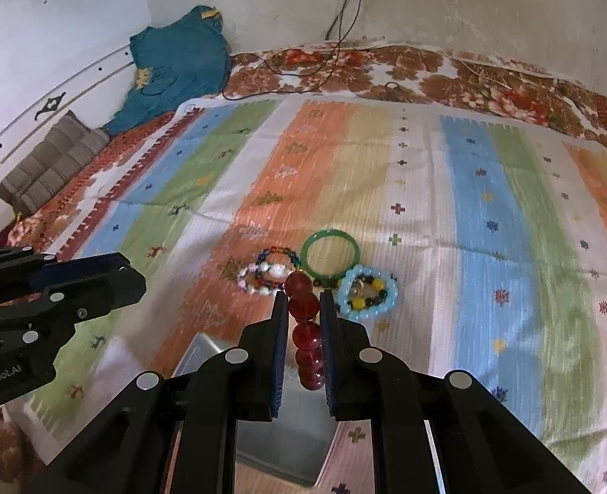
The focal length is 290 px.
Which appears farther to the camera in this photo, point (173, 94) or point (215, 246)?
point (173, 94)

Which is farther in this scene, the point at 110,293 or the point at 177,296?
the point at 177,296

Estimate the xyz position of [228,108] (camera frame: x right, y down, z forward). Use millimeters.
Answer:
(-201, -363, 687)

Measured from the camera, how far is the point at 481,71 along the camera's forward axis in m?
0.602

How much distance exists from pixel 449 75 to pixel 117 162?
930 millimetres

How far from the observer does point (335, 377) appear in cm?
7.5

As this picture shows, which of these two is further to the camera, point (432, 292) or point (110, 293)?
point (432, 292)

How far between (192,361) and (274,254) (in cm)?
17.9

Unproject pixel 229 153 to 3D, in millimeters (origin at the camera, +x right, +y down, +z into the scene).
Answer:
(-147, -182, 534)

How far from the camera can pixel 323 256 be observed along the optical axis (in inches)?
14.03

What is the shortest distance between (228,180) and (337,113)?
0.955 feet

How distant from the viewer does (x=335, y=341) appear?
0.088m

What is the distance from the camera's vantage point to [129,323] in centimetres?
31.4

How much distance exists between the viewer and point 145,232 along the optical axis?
1.391 feet

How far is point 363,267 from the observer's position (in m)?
0.328

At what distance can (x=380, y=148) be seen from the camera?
1.589 feet

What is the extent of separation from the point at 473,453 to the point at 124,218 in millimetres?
563

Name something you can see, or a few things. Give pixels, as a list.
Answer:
- red bead bracelet [305,333]
